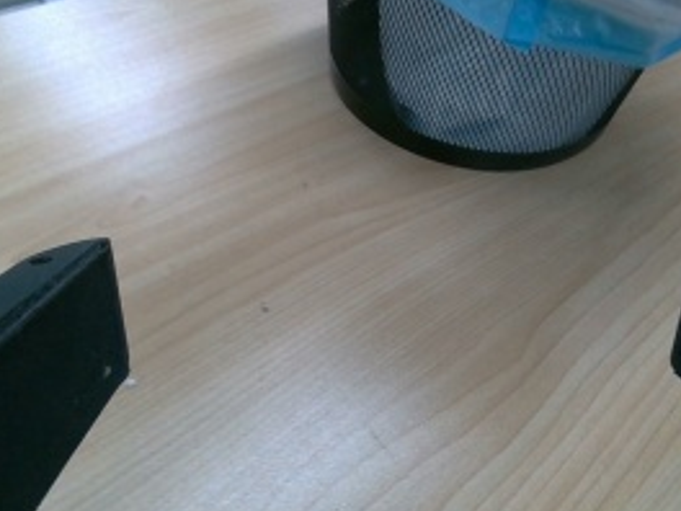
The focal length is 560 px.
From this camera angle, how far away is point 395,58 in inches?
11.71

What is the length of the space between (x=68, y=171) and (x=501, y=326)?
0.232m

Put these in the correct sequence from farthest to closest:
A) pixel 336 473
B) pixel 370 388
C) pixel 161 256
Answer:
pixel 161 256 > pixel 370 388 > pixel 336 473

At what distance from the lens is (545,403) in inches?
9.08

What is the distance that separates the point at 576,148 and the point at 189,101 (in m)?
0.228

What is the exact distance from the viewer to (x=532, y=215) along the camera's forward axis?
0.296 meters

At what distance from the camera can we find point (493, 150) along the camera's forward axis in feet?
1.003

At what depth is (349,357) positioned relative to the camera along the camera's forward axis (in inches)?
9.42

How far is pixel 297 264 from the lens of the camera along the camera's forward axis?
26.7cm

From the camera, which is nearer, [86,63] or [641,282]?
[641,282]

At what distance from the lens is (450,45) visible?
10.69 inches

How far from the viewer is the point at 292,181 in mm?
300

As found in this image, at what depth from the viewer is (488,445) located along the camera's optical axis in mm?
219

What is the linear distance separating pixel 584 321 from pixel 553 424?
2.22 inches

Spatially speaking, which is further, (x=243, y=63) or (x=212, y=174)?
(x=243, y=63)

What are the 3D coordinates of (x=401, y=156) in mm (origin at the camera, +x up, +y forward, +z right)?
(56, 319, 35)

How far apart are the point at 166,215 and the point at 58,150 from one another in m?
0.078

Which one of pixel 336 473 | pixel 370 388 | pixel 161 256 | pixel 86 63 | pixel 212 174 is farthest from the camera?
pixel 86 63

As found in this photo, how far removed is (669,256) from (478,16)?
0.164 meters

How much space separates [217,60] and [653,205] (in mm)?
278

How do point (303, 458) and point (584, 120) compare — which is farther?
point (584, 120)

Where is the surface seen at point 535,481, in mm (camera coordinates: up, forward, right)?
(-87, 211, 75)

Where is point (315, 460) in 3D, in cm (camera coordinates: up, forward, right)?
(-7.8, 21.2, -0.9)
